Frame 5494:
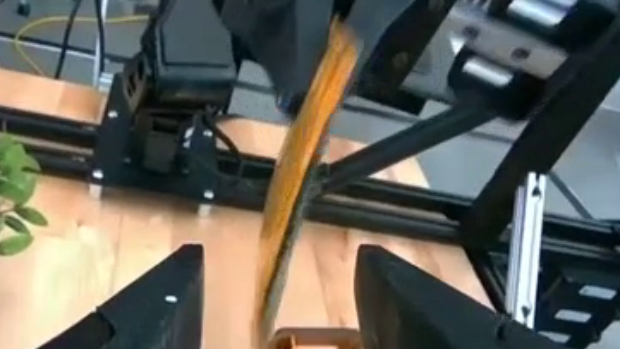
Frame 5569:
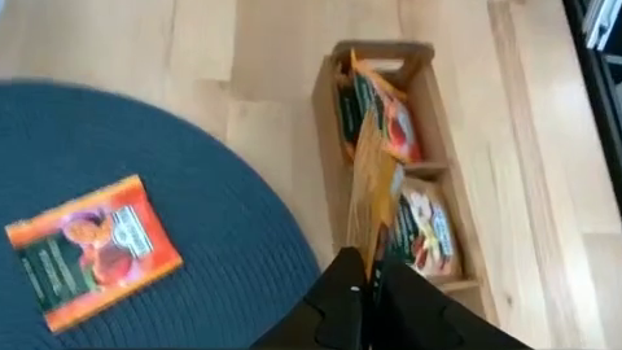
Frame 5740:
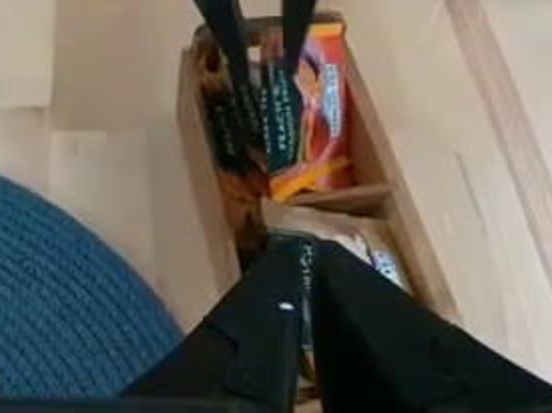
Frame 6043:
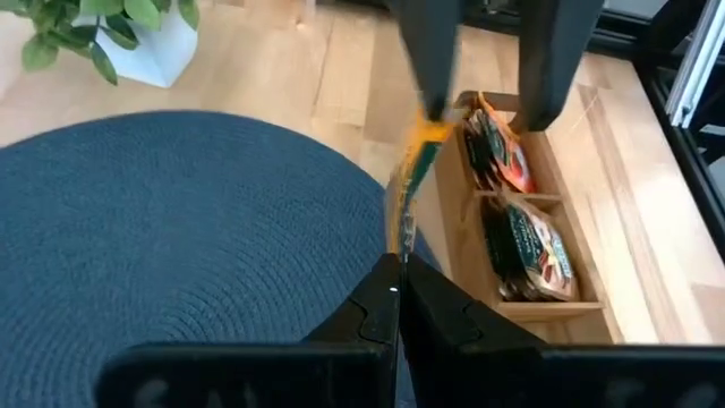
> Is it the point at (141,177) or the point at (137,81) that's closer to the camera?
That's the point at (141,177).
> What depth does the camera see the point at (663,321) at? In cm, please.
Approximately 27.7 cm.
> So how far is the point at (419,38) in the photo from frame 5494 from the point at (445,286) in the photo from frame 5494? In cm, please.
12.9 cm
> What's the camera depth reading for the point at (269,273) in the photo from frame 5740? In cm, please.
Around 9.0 cm.
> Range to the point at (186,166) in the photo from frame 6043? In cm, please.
About 27.5 cm from the camera.
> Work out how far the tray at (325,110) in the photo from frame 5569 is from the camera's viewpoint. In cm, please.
Somewhere near 28.8 cm.
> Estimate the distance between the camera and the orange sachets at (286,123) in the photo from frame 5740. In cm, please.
I'd estimate 25.8 cm.
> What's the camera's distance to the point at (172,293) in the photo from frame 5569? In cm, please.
Somewhere near 25.5 cm.
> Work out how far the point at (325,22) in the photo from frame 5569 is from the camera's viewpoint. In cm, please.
Depth: 35.7 cm.
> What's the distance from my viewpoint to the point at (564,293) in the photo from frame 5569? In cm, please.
Roughly 30.4 cm.
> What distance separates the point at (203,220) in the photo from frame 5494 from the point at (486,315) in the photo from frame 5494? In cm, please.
Around 47.4 cm.
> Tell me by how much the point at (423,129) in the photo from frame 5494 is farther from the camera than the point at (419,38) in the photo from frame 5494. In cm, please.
Around 35.3 cm deeper.
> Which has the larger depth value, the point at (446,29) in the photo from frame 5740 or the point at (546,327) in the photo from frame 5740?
The point at (446,29) in the photo from frame 5740.
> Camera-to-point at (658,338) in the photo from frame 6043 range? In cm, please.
Roughly 26.9 cm.
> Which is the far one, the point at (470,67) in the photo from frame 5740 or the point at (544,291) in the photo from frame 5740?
My answer is the point at (470,67) in the photo from frame 5740.
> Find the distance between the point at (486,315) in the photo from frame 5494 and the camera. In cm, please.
I'd estimate 7.5 cm.
